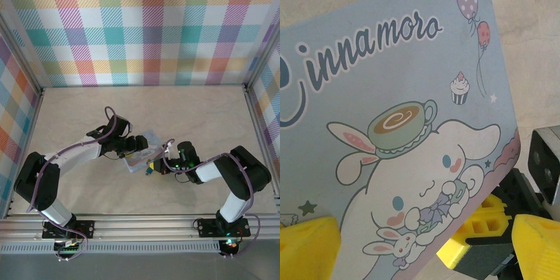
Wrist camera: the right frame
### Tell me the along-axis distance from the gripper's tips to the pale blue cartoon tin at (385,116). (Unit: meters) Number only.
0.039

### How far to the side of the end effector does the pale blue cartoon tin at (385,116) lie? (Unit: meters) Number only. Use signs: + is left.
0.019

